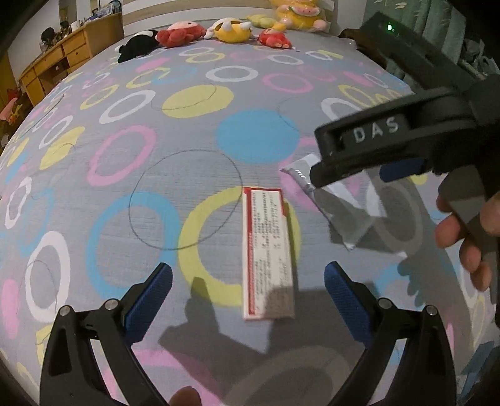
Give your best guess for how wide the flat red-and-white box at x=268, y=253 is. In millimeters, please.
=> 33 mm
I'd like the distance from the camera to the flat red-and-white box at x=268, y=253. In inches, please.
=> 5.0 in
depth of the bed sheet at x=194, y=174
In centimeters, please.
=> 18.1 cm
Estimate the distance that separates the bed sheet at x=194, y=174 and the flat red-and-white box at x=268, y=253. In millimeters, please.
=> 107 mm
